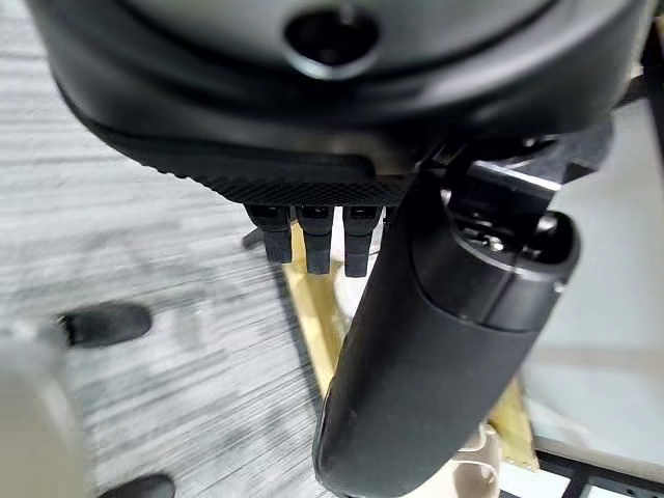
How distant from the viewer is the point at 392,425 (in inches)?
2.73

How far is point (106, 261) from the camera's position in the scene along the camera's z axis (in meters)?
0.508

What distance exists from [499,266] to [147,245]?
617 mm

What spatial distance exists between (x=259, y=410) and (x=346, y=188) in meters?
0.657

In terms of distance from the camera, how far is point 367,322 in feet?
0.215

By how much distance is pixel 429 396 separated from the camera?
0.063 meters

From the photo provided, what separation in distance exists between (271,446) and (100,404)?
1.029 feet

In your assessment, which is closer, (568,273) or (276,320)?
(568,273)

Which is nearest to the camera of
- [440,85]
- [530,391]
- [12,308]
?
[440,85]

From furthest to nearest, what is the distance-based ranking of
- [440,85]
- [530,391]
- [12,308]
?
[530,391] > [12,308] > [440,85]

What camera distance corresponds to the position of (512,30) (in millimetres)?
40

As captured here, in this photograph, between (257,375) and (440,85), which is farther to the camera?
(257,375)

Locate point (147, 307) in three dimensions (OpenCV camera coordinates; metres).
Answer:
(-0.338, 0.078, 0.534)

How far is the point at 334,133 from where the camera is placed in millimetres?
52

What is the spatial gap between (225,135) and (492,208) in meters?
0.047

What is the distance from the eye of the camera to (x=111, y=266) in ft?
1.678

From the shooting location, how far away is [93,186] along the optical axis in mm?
508

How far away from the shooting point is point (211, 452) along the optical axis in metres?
0.569

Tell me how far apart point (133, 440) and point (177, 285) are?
25.6 cm

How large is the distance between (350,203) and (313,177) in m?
0.030

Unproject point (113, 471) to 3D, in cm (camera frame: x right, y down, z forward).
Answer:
(-36.6, 32.9, 48.7)

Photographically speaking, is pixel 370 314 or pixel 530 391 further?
pixel 530 391

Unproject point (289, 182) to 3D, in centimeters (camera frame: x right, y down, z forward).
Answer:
(-1.2, -1.7, 6.6)
